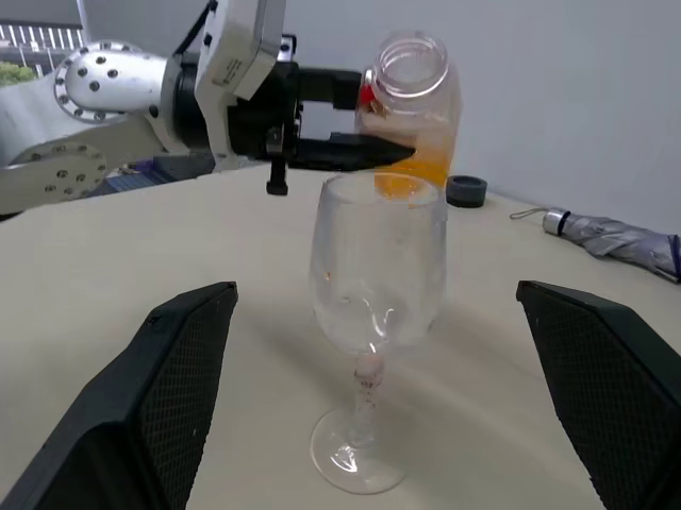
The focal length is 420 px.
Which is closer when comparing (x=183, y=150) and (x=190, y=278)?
(x=183, y=150)

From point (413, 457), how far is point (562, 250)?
40.2cm

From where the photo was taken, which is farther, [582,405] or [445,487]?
[445,487]

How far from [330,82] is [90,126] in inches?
5.68

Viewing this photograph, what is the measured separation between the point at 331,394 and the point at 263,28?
246 millimetres

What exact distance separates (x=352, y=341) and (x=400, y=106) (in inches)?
5.27

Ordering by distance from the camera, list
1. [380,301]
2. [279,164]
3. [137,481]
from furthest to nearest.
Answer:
[279,164]
[380,301]
[137,481]

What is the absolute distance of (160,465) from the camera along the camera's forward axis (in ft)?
0.204

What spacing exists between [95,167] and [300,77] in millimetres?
143

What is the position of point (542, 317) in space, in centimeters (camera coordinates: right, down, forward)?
(4.7, 1.4, 9.4)

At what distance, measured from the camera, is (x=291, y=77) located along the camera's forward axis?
0.792 feet

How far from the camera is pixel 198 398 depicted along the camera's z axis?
0.251ft

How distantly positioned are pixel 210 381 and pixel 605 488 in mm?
74

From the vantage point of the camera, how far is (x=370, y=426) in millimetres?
268

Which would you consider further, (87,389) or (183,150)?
(183,150)

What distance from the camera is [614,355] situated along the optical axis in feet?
0.227

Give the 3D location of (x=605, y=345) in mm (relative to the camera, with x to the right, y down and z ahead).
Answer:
(47, 16, 71)

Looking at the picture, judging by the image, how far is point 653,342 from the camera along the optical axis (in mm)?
67

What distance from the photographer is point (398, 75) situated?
23.4 centimetres

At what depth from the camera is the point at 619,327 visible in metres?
0.070

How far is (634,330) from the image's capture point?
0.228ft

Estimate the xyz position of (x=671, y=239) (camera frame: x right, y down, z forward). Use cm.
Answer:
(39.7, -1.7, 48.5)

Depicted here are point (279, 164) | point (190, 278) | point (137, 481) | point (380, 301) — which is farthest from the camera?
point (190, 278)
